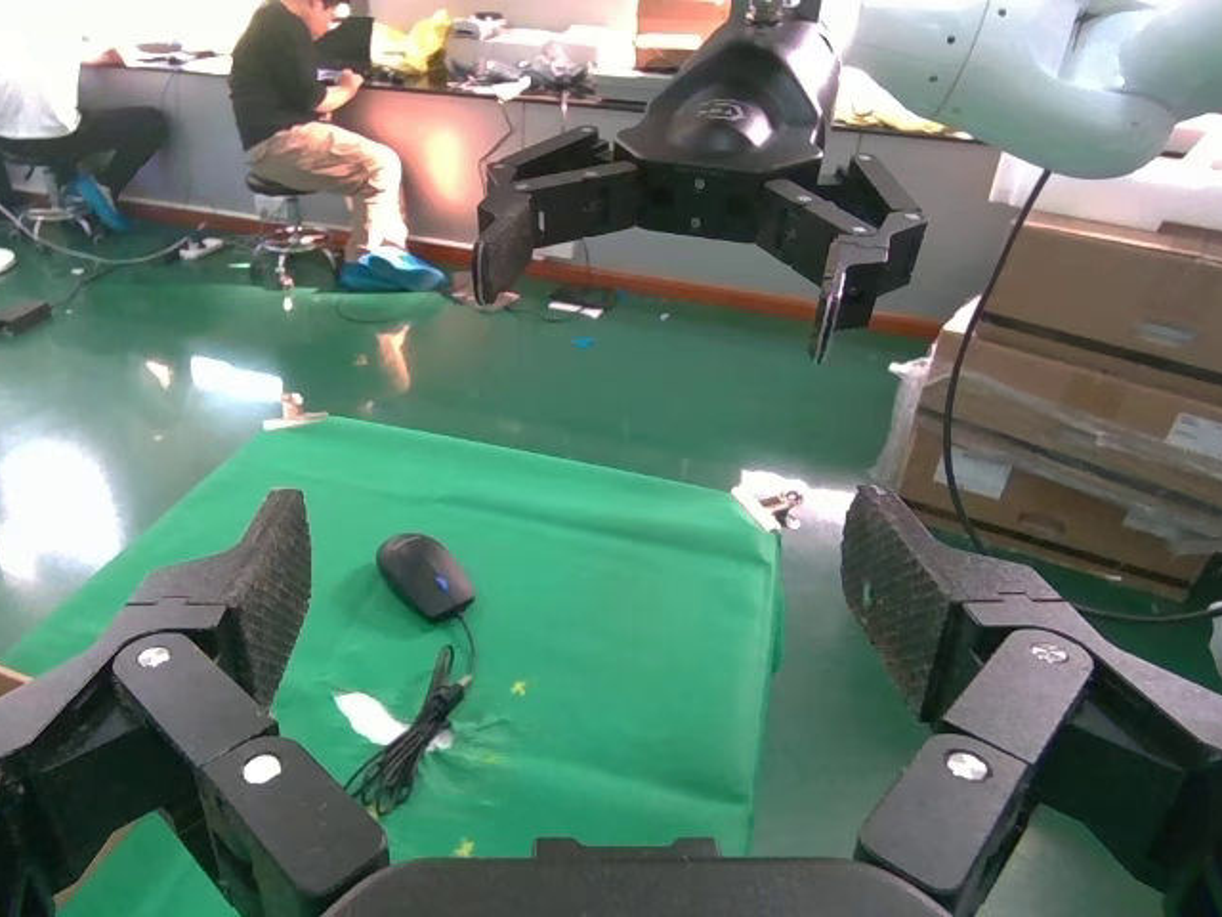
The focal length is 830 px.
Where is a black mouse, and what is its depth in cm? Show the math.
Pixel: (426, 572)
Endpoints: (402, 598), (449, 551)
Apparent span = √((449 − 402)² + (598 − 551)²) = 66 px
True span ≈ 6.1 cm
Distance = focal length × true span / apparent span = 830 × 6.1 / 66 = 76.7 cm
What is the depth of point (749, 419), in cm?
260.2
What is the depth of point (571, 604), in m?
0.73
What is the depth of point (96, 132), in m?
3.66
